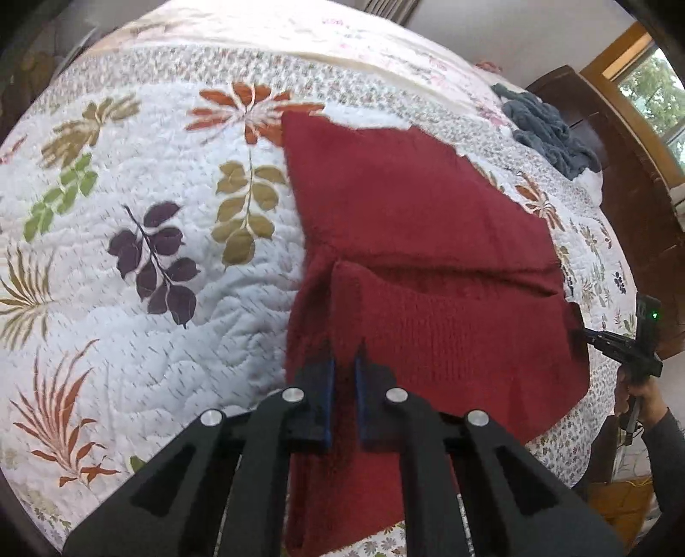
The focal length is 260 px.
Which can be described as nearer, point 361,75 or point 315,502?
point 315,502

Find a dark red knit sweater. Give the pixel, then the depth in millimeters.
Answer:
(428, 214), 235 millimeters

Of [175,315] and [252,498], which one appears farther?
[175,315]

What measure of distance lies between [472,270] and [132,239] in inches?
11.28

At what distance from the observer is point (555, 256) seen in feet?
1.18

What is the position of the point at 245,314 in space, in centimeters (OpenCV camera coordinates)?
(-5.9, 1.9, 14.8)

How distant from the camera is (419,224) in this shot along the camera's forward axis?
22.3 centimetres

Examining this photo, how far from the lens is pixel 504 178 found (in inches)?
17.49

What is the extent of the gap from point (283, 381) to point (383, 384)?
0.07m

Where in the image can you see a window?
(655, 94)

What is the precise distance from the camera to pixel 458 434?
6.3 centimetres

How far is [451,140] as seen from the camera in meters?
0.41

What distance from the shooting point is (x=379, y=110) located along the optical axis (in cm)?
34.2

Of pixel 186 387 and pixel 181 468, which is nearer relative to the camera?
pixel 181 468

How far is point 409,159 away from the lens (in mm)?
274

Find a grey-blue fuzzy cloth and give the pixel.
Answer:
[552,133]

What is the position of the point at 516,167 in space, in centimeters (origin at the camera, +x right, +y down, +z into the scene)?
(40.6, -27.1, 48.0)

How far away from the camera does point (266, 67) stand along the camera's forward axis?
0.29 metres

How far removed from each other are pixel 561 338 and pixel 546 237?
19.6 cm

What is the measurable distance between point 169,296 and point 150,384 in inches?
2.13

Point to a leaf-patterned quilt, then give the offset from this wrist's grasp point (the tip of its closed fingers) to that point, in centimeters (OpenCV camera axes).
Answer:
(129,266), offset (-13.8, -4.5, -0.4)
